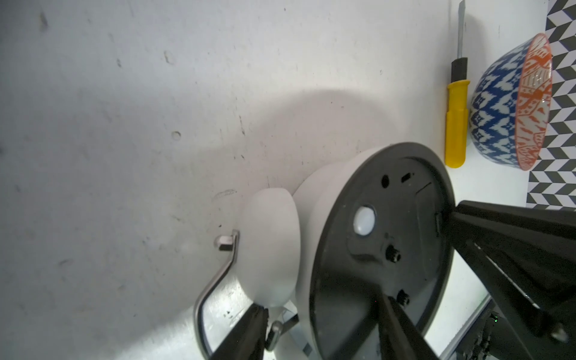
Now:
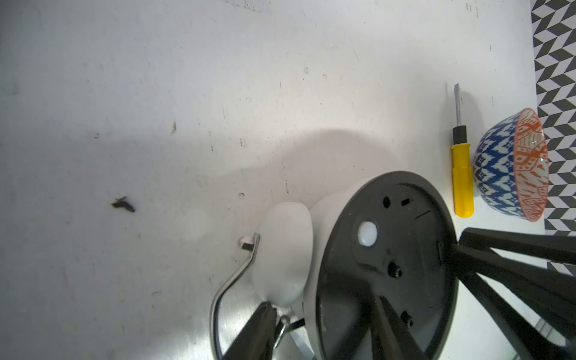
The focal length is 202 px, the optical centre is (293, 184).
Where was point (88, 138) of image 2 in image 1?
out of view
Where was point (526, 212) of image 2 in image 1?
[520, 160]
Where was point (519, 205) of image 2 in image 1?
[515, 152]
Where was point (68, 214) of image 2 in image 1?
out of view
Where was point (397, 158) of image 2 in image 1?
[385, 98]
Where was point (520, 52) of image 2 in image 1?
out of view
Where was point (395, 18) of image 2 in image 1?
out of view
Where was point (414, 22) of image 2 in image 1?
out of view
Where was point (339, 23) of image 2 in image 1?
out of view
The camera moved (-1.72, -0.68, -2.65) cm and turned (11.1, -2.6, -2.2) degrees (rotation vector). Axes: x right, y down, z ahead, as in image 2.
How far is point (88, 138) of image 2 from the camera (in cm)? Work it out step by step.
Same point in image 1: out of view, so can't triangulate
Depth ≈ 9.0 cm
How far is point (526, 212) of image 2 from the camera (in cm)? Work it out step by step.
Same point in image 1: (520, 160)
Lens distortion: small
Corrected for the turn = (520, 160) rotated by (-11.1, 2.6, 2.2) degrees = (542, 208)
Shift in x = 542 - 526 = 16 px
Pixels from centre = 542 - 293 = 249 px
Depth = (focal length · move right - pixels from centre · move ahead) / shift = (202 · (-1.72) - 249 · (-2.65)) / 16 = (-347.44 - (-659.85)) / 16 = 312.41 / 16 = 19.5 cm
